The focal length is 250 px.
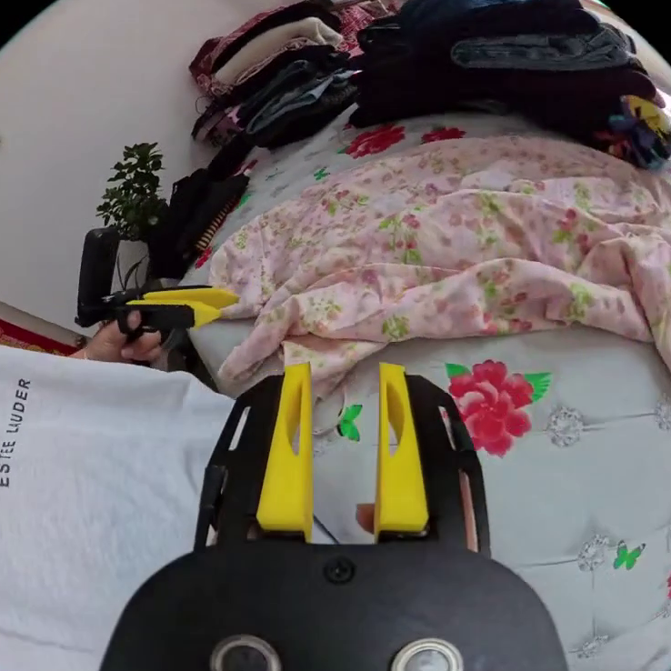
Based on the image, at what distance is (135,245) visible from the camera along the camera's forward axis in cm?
121.7

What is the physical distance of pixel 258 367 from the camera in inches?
15.04

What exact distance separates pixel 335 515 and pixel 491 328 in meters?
0.266

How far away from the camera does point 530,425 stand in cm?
19.1

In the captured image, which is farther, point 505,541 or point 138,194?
point 138,194

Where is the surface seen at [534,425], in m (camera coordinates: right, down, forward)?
(0.191, 0.078, 0.190)

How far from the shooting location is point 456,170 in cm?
37.6

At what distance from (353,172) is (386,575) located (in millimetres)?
622

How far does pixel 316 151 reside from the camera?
687mm

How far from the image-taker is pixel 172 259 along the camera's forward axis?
0.741 meters

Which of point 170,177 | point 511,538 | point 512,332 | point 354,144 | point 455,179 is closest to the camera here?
point 511,538

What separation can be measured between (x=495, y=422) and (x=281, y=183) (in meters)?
0.782

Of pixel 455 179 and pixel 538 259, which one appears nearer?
pixel 538 259

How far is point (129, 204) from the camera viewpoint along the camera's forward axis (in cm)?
84.8

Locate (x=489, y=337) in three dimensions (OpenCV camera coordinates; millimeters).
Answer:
(166, -2, 247)

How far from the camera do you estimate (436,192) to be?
1.195ft

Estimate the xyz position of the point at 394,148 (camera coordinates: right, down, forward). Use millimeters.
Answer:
(134, -432, 499)

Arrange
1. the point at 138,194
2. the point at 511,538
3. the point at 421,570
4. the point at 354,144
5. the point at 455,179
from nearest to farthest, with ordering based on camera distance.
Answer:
1. the point at 421,570
2. the point at 511,538
3. the point at 455,179
4. the point at 354,144
5. the point at 138,194

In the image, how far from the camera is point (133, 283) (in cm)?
126.9

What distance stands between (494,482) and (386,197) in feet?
1.436

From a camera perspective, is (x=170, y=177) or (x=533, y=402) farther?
(x=170, y=177)

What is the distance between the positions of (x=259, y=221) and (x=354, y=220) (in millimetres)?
311

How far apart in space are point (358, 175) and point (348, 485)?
56.0 centimetres
